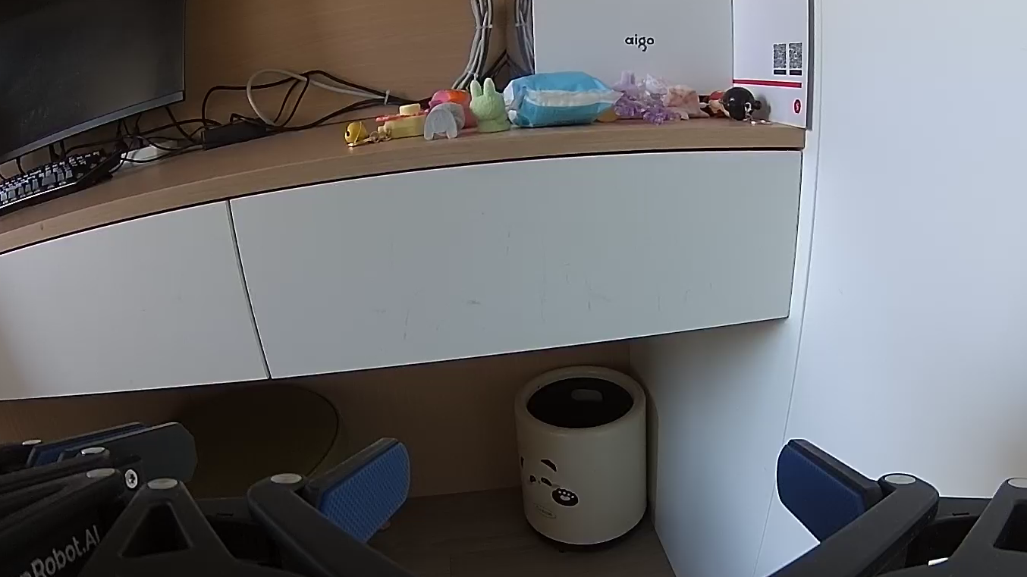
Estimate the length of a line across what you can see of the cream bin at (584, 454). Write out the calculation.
Physical span ≈ 30.5 cm
Edge pixels: (580, 365), (582, 545)
Span in the image = sqrt((582 - 580)^2 + (545 - 365)^2) = 180 px
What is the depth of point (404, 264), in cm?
41.9
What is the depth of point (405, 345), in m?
0.44
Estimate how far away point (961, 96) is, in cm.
25.7
